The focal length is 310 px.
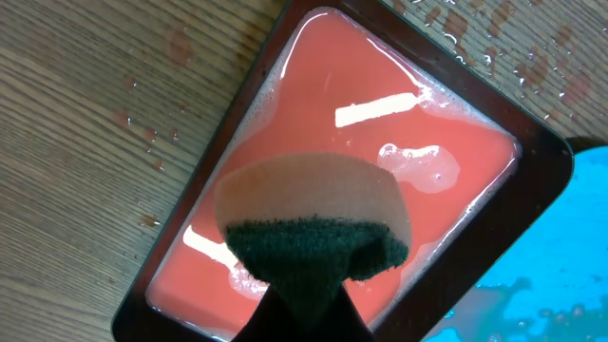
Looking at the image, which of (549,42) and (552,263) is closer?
(549,42)

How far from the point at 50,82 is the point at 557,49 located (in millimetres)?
325

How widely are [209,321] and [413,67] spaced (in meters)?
0.24

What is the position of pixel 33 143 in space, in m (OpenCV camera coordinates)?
(-0.184, -0.019, 0.208)

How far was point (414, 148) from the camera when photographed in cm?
20.7

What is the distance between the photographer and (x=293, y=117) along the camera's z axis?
0.654 ft

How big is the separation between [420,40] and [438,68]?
0.095 ft

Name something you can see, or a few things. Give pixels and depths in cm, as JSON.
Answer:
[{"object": "red tray", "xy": [408, 134], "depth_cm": 20.4}]

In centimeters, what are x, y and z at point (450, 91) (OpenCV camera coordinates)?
(9.2, -5.0, 19.3)

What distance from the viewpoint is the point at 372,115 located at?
0.20 metres

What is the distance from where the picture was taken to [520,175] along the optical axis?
0.20 m

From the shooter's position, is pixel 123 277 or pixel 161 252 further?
pixel 123 277

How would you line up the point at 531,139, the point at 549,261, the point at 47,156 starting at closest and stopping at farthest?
1. the point at 531,139
2. the point at 47,156
3. the point at 549,261

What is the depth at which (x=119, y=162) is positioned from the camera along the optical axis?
0.698ft

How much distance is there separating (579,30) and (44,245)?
39.9 centimetres

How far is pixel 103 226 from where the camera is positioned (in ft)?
0.75

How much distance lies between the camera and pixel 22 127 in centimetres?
20.4

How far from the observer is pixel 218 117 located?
204 mm
